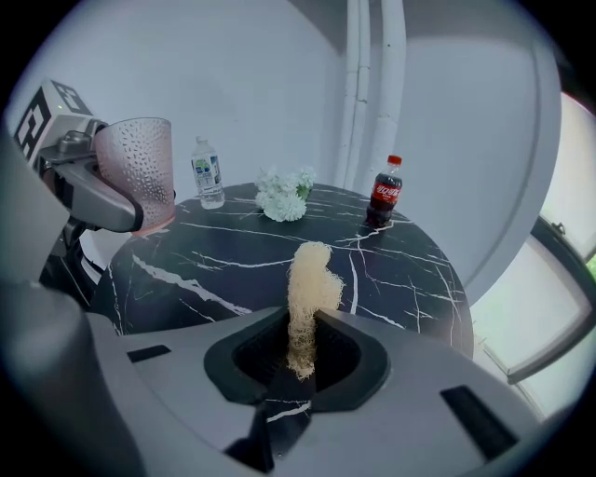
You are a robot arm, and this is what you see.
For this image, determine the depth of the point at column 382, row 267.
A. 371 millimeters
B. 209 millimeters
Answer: B. 209 millimeters
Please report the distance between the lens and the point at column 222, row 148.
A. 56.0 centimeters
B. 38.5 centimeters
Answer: A. 56.0 centimeters
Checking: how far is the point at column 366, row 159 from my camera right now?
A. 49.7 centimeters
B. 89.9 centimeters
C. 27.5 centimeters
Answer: A. 49.7 centimeters
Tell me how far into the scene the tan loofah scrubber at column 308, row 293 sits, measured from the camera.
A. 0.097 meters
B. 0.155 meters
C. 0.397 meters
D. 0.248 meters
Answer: A. 0.097 meters
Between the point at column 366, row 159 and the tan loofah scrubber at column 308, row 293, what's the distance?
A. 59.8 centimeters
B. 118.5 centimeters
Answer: A. 59.8 centimeters
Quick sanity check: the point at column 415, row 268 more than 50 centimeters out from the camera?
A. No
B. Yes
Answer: A. No
